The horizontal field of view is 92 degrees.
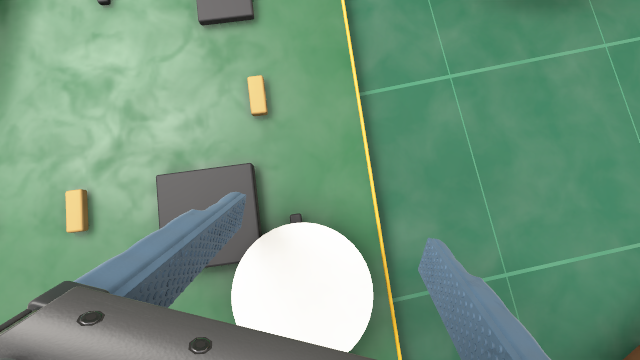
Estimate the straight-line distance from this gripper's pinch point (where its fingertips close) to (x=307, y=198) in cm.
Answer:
6.4

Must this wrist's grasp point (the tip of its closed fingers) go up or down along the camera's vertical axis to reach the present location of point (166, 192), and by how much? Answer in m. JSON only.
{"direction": "up", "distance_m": 0.025}

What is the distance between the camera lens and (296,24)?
0.285 meters

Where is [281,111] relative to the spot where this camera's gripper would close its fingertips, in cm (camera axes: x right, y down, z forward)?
(-4.3, -9.6, 6.9)

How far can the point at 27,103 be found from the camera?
10.74 inches

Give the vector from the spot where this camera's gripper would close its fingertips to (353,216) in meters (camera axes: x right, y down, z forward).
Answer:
(0.020, -0.004, 0.057)

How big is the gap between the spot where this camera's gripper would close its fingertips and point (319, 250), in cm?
2.4

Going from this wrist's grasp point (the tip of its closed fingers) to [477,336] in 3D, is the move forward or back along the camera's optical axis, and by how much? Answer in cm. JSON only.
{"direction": "back", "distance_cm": 8.4}

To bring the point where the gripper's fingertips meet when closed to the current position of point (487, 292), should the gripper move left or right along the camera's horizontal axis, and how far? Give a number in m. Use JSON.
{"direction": "right", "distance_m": 0.068}

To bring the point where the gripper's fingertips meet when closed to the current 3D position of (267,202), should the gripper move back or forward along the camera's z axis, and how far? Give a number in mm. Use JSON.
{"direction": "forward", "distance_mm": 58}

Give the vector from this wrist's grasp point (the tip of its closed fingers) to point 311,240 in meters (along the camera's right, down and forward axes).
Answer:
(-0.015, 0.009, 0.017)

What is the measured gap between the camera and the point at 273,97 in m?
0.275

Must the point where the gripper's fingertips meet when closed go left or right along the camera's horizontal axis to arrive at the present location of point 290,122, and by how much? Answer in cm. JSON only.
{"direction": "left", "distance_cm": 3.4}

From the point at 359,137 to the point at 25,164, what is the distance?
289mm

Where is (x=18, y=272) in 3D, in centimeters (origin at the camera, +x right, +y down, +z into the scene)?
(-24.8, 7.6, 25.4)

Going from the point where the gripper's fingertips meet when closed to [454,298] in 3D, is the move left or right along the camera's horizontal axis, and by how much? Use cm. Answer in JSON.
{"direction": "right", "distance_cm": 5.5}

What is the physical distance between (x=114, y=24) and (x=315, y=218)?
256mm

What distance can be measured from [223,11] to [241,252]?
213 millimetres

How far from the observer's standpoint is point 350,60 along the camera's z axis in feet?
0.921

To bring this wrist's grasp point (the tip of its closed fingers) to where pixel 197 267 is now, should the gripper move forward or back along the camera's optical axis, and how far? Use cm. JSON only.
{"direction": "back", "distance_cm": 6.2}
